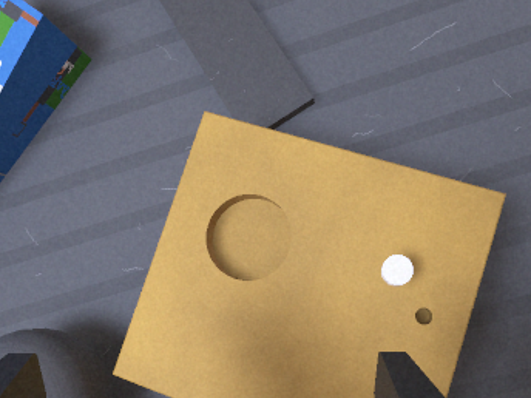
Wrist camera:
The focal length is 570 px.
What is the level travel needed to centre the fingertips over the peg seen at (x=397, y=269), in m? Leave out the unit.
0.044
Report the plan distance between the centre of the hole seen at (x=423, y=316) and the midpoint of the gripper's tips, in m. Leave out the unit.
0.047
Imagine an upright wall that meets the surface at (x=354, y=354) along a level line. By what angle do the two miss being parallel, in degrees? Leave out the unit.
90
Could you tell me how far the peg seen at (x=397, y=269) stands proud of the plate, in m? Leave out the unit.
0.011
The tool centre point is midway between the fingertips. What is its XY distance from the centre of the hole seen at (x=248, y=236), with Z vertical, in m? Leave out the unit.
0.035
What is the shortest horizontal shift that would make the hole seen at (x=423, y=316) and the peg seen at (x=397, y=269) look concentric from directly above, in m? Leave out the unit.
0.015
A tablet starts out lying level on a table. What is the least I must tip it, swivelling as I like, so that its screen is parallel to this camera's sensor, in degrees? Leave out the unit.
14
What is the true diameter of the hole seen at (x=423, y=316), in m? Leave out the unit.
0.005
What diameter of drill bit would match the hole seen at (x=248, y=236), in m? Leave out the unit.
0.028
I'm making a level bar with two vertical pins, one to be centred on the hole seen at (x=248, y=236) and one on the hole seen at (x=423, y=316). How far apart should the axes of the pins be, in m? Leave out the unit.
0.058
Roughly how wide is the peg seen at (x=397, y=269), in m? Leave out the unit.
0.009
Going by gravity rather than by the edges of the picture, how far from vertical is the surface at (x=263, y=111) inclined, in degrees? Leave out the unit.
90
